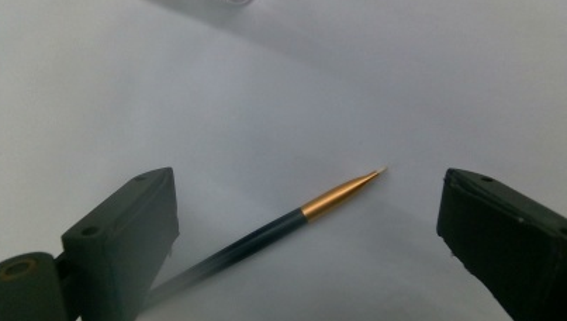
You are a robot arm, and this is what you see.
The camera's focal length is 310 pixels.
The spot at pixel (536, 85) nearer to the lens than the spot at pixel (462, 301)? Answer yes or no. Answer: no
please estimate depth for the loose pen near (291, 223)
I need it in m. Round it. Reply in plain English. Answer: Around 0.13 m.
Distance, the spot at pixel (346, 266) to the spot at pixel (424, 175) in m? Round it. Reply in plain English. Answer: Around 0.05 m.
the depth at the spot at pixel (89, 171) in m? Round it. Reply in plain English. Answer: 0.14 m from the camera.
What's the depth of the spot at pixel (380, 273) in this frame in m? Round it. Reply in plain English. Answer: 0.12 m from the camera.
